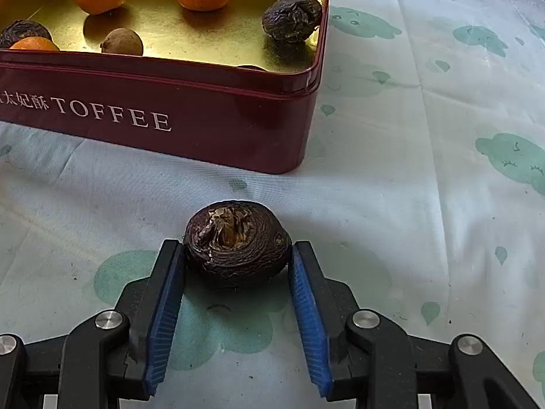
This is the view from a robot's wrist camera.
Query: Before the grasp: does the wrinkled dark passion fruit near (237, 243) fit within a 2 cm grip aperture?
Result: no
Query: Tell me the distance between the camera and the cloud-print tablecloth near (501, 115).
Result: roughly 18.5 cm
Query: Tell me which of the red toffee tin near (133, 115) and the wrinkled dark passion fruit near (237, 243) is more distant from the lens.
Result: the red toffee tin
